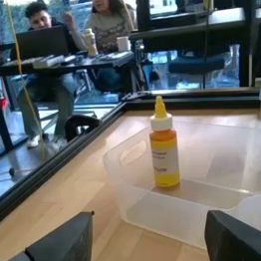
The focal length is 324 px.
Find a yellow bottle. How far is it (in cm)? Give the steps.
Pixel: (162, 145)
Endpoints: (149, 143), (176, 141)
Apparent span = √((176 - 149)² + (143 - 141)²) = 27 px
Physical span ≈ 3.3 cm
Distance from the camera = focal length × physical span / apparent span = 324 × 3.3 / 27 = 39.6 cm
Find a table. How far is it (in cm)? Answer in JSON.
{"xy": [54, 66], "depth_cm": 201.7}
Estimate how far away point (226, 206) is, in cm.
38.2
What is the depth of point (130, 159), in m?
0.43
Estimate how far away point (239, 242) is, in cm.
8.2
